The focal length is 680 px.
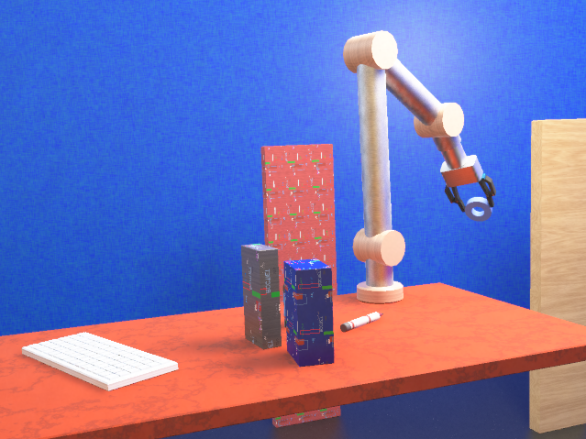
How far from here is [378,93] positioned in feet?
4.897

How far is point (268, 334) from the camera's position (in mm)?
1214

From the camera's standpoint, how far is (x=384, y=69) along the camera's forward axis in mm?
1488

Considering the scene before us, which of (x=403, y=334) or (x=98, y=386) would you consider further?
(x=403, y=334)

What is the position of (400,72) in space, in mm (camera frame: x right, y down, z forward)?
(238, -326, 1527)

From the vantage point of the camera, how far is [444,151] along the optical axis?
66.27 inches

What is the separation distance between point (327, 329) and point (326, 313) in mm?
26

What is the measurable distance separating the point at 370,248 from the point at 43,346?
71.7 centimetres

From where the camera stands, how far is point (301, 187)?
2964 mm

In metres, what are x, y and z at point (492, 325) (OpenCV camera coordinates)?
(0.383, 0.205, 1.320)

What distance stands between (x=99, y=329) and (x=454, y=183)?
93.3 cm

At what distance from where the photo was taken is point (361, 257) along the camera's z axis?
1.567 m

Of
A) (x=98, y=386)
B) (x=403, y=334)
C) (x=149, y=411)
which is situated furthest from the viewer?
(x=403, y=334)

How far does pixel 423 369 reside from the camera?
1078 millimetres

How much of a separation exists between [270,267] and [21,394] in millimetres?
454

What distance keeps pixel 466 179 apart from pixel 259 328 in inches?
29.87

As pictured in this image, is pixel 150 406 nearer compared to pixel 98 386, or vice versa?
pixel 150 406

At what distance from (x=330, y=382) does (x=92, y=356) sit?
41.6 cm

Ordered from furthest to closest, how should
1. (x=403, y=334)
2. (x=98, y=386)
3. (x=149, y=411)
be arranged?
(x=403, y=334) > (x=98, y=386) > (x=149, y=411)

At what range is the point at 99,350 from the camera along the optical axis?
1.181 meters

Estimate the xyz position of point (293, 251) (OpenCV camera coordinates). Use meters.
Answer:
(0.004, 0.140, 2.977)

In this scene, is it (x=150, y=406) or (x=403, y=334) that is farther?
(x=403, y=334)

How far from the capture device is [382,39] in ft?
4.824
